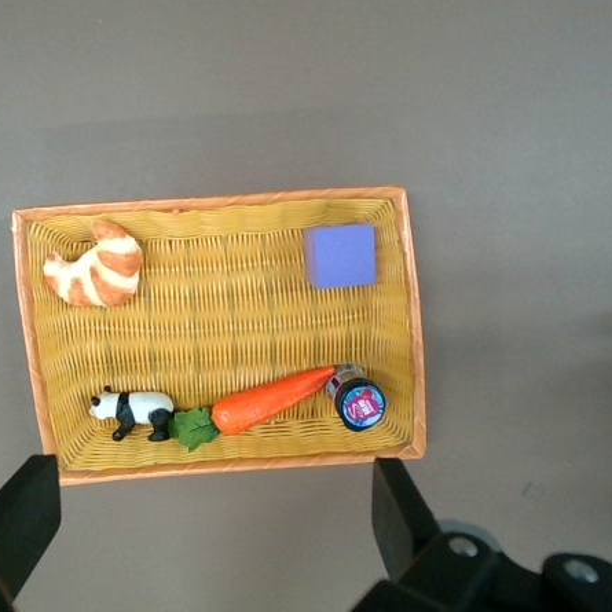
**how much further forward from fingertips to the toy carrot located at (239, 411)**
40.3 cm

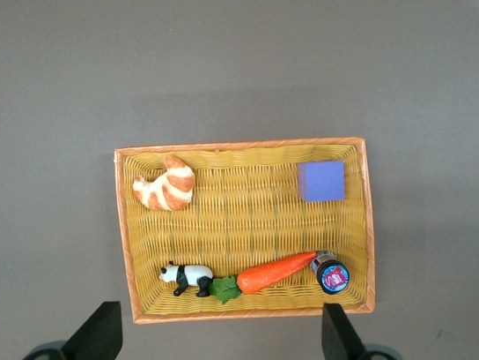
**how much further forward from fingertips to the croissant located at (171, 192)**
38.9 cm

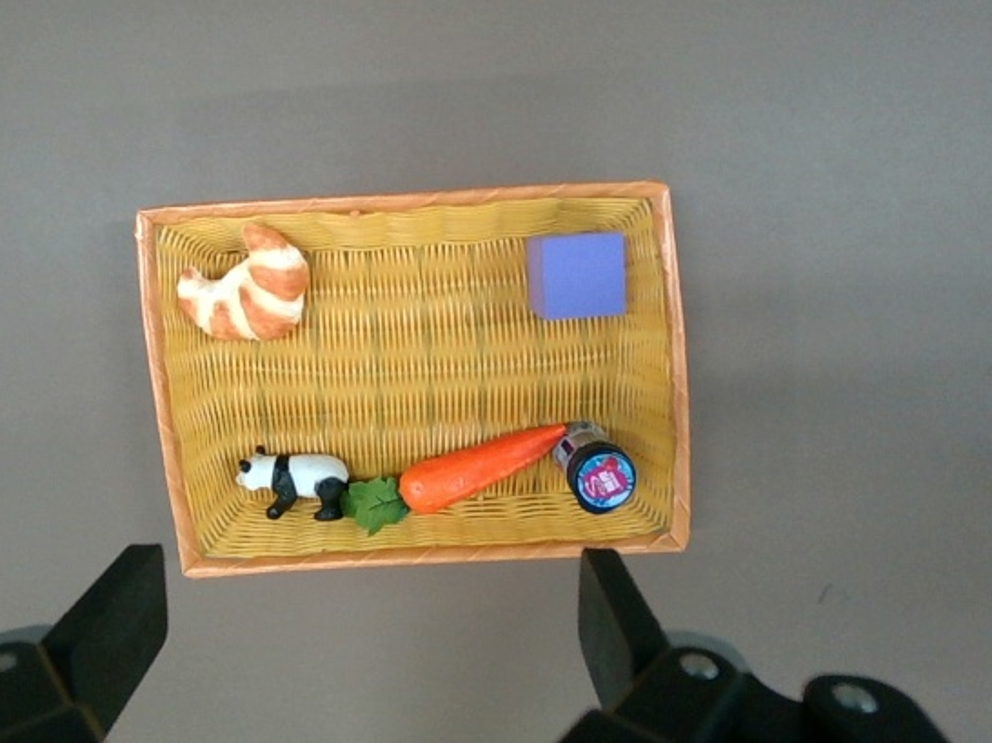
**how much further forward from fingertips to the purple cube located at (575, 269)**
36.4 cm

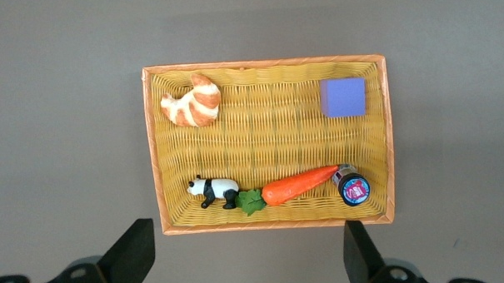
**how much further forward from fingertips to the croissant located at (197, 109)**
37.9 cm

